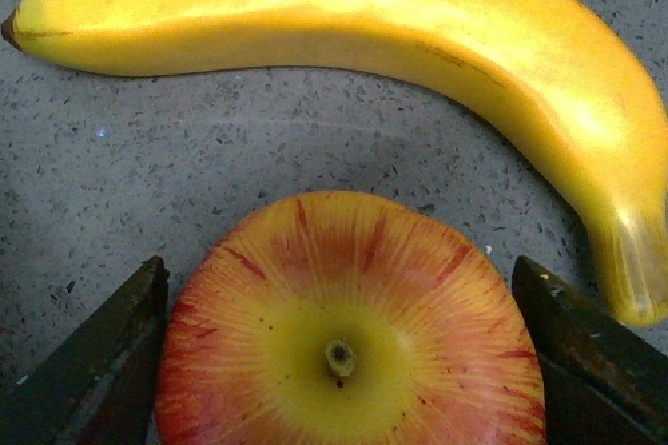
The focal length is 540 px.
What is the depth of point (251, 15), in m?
0.14
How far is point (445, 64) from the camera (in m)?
0.14
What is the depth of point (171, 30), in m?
0.14
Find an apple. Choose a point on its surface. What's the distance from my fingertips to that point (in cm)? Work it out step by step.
Where the fingertips would meet: at (328, 267), depth: about 10.2 cm
Apple: at (342, 333), depth: about 7.7 cm
Ahead = object depth - fingertip depth = 7.7 - 10.2 = -2.5 cm
Right of the fingertips: about 0.0 cm
Down from the fingertips: about 0.4 cm
Straight-line distance = sqrt(ahead^2 + right^2 + down^2) = sqrt((-2.5)^2 + 0.0^2 + 0.4^2) = 2.5 cm
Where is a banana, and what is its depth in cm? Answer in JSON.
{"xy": [434, 12], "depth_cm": 13.5}
